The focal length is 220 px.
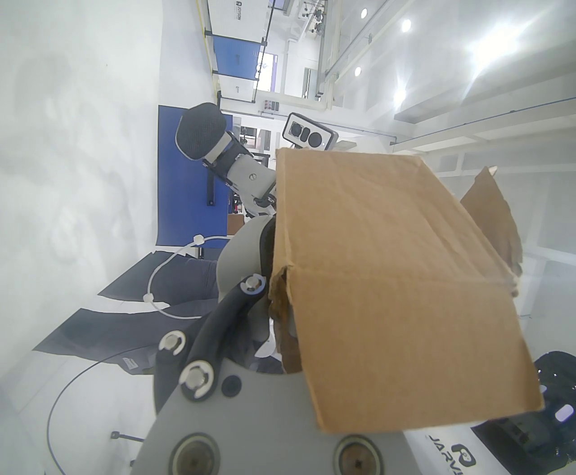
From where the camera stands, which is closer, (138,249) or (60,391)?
(138,249)

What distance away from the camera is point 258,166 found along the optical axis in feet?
0.850

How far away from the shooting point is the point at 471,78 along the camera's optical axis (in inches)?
142.76

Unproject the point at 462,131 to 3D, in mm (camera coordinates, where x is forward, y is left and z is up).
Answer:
(4178, -3740, 2178)

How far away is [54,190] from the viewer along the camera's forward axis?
0.738 ft

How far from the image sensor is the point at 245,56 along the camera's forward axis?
414.2 cm

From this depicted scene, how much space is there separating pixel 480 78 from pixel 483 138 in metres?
1.139

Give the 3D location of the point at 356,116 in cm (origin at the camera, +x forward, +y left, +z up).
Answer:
(603.4, -218.6, 343.6)

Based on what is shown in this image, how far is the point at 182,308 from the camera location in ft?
2.386

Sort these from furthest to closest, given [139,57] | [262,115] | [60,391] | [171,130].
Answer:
1. [262,115]
2. [60,391]
3. [171,130]
4. [139,57]

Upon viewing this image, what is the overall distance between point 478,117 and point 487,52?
45.40 inches

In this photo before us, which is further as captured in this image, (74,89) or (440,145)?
(440,145)

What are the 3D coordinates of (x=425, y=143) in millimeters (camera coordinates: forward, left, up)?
(5019, -3483, 2258)

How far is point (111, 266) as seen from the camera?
358 millimetres

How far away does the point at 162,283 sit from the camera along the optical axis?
2.652 feet

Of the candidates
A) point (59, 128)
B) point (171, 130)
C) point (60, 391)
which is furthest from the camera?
point (60, 391)

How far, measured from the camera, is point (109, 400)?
1445 mm

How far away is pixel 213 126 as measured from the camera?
8.85 inches

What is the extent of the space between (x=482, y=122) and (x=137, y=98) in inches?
227.26

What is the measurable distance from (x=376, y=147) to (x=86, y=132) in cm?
730.2

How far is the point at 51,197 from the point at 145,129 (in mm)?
302

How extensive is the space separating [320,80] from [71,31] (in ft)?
24.273

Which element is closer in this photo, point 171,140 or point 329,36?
point 171,140
